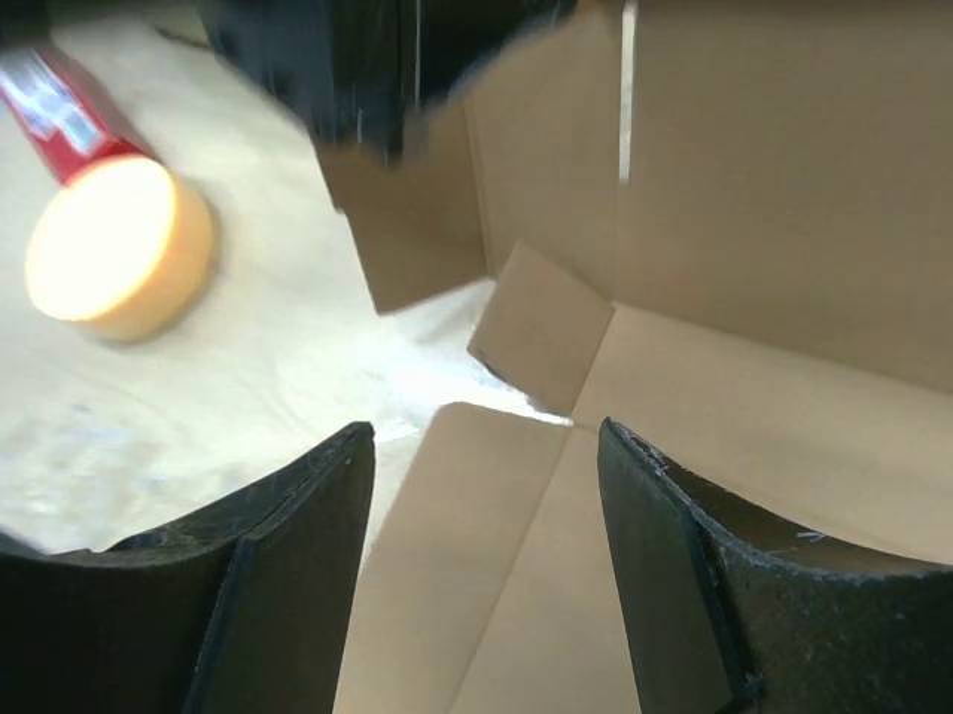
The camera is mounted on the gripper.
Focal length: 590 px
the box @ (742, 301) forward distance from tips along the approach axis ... 8.7 centimeters.
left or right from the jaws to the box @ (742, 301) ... Right.
